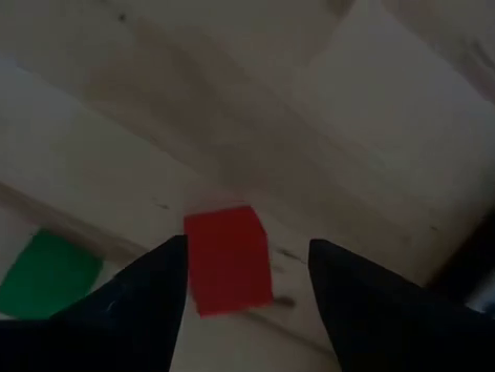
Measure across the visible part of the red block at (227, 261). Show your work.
Actual span ≈ 4.1 cm
Opposite edges: (221, 210), (234, 311)
Span in pixels = √((234 - 221)² + (311 - 210)²) = 102 px
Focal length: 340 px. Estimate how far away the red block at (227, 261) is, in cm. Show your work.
Distance = focal length · actual span / span in pixels = 340 · 4.1 / 102 = 13.7 cm
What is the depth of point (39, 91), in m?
0.13
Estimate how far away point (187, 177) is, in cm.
14.3
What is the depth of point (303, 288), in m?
0.17
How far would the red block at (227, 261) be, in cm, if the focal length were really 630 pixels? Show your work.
Distance = focal length · actual span / span in pixels = 630 · 4.1 / 102 = 25.3 cm
